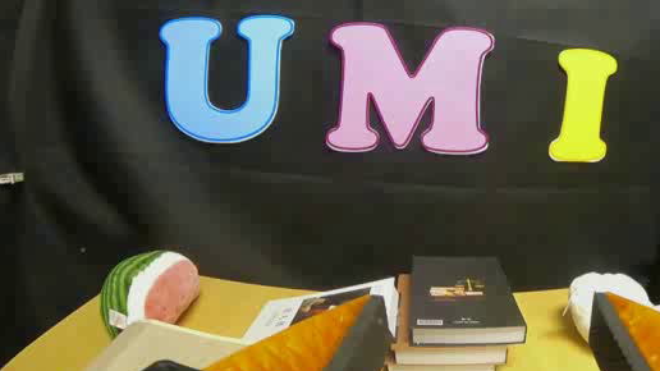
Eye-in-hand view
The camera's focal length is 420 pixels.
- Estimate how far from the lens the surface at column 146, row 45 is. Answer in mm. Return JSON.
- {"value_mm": 901}
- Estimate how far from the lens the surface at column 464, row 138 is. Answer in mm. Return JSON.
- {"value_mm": 873}
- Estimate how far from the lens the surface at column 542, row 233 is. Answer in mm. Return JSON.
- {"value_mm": 909}
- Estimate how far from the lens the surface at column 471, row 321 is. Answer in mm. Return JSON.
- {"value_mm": 527}
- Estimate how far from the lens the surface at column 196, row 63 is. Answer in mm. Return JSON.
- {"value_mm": 897}
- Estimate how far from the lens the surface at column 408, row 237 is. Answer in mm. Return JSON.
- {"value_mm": 940}
